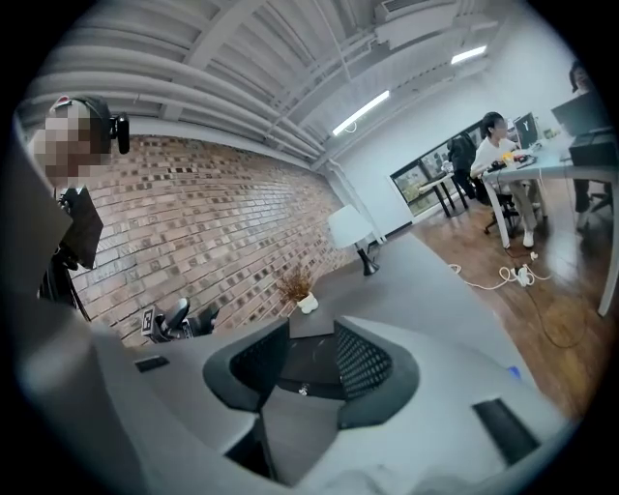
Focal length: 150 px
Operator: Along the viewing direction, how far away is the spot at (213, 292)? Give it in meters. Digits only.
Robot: 0.658
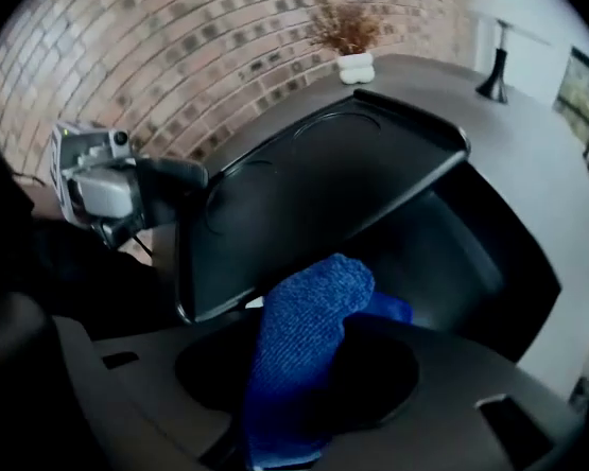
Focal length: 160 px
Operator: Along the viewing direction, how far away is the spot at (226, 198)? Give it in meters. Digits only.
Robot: 0.141
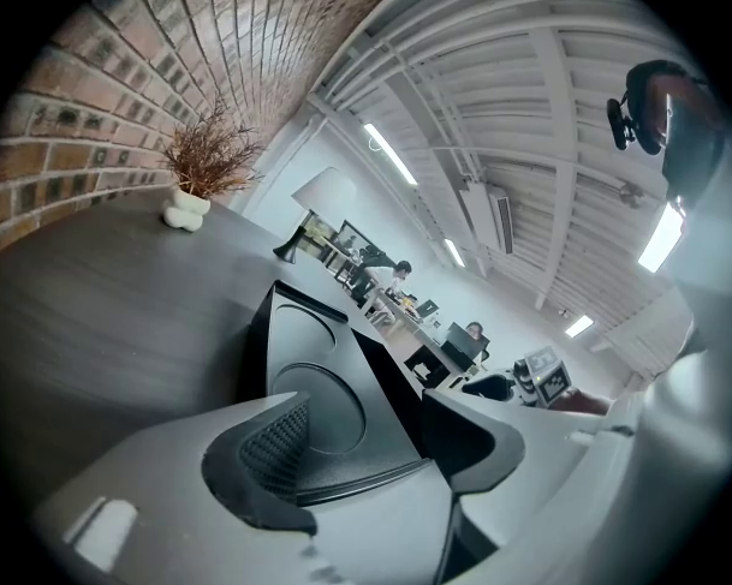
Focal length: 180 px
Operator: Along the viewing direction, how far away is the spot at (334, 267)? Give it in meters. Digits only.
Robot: 3.794
